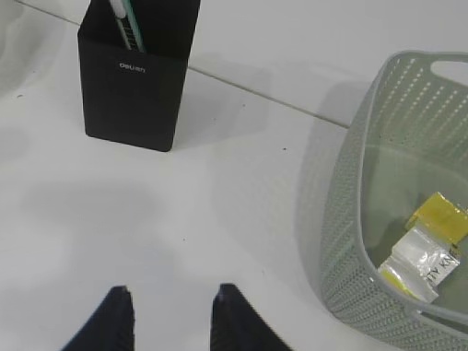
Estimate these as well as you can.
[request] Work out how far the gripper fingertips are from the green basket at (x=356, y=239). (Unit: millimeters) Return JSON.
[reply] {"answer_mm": 165}
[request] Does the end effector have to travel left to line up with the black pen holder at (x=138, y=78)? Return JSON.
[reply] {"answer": true}
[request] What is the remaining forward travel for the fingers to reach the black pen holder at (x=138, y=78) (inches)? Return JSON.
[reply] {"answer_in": 8.8}
